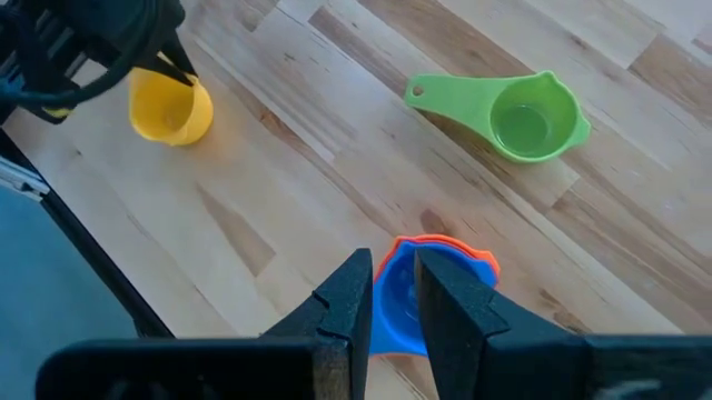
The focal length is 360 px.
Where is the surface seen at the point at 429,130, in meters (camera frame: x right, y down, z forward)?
(0.060, -0.062, 0.319)

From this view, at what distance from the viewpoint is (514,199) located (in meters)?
0.300

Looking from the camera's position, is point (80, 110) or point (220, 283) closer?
point (220, 283)

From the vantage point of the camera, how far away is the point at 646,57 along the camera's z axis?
0.288 m

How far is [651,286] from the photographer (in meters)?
0.275

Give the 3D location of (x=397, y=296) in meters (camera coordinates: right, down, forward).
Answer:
(0.026, 0.070, 0.264)

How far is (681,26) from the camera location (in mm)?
285

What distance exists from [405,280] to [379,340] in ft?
0.151

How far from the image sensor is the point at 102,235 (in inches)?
14.94

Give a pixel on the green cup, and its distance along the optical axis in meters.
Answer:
(523, 120), 0.299 meters

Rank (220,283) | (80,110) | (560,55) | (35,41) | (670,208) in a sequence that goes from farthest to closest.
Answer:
(80,110) → (220,283) → (560,55) → (670,208) → (35,41)

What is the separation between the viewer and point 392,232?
1.044ft

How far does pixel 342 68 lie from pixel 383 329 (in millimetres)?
234

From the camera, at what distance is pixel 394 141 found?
1.064ft

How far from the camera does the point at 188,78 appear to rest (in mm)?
334

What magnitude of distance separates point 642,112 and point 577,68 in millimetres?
61

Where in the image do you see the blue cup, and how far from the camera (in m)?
[397, 299], 0.264 m

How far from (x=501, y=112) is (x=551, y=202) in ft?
0.276

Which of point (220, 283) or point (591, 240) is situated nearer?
point (591, 240)
